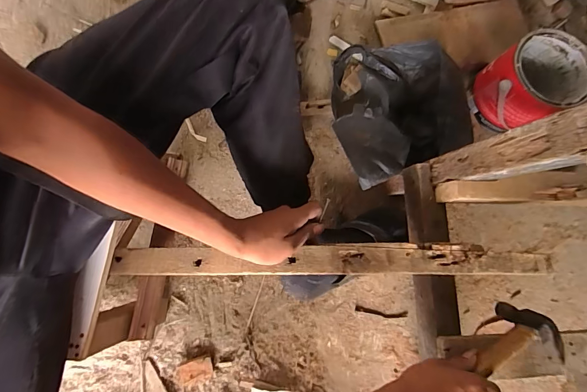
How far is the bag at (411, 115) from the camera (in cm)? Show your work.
Opposite edges: (363, 45), (363, 189)
Physical span: about 27.7 cm
Apparent span = 189 - 45 = 144 px
Focal length: about 350 px
Distance = focal length * physical span / apparent span = 350 * 27.7 / 144 = 67.3 cm
